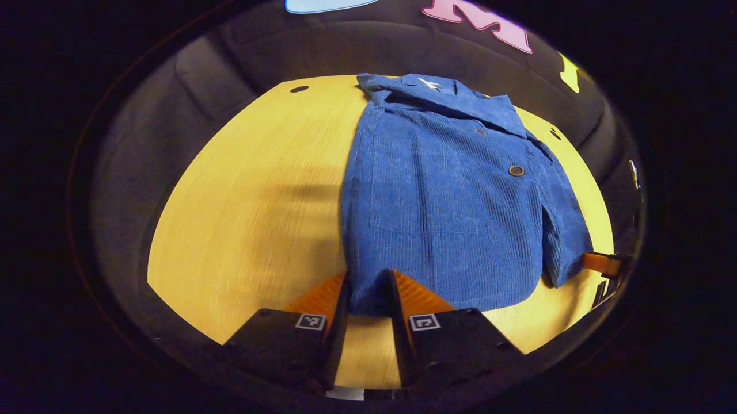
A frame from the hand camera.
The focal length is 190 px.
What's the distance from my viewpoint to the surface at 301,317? 2.9 inches.
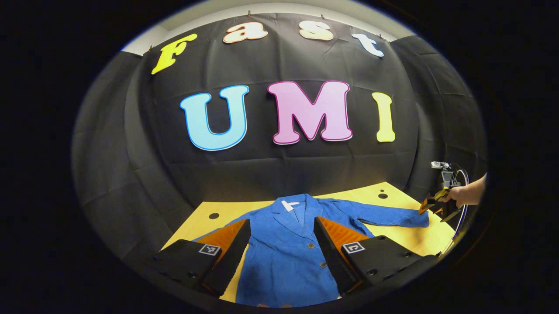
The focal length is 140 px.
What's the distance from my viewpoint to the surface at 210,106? 20.2 inches.
